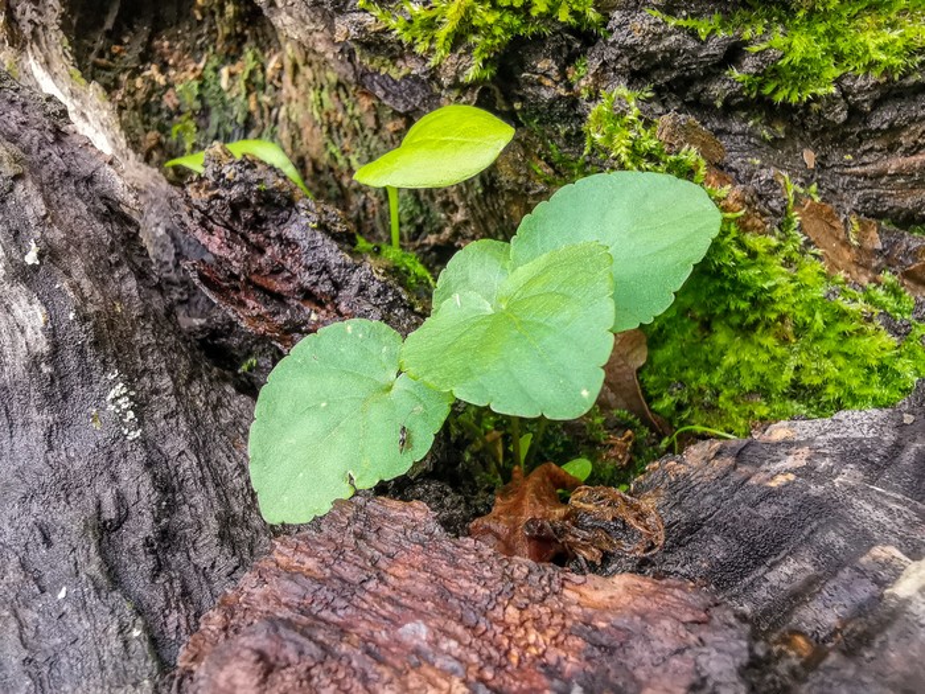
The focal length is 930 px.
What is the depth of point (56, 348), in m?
0.177
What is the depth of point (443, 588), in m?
0.143
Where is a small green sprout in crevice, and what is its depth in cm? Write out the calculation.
Pixel: (438, 155)
Edges: (373, 187), (502, 120)
Apparent size = √((502 − 373)² + (187 − 120)²) = 145 px
Actual size ≈ 3.0 cm
Depth = focal length × actual size ÷ apparent size = 930 × 3.0 ÷ 145 = 19.2 cm
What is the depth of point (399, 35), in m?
0.207
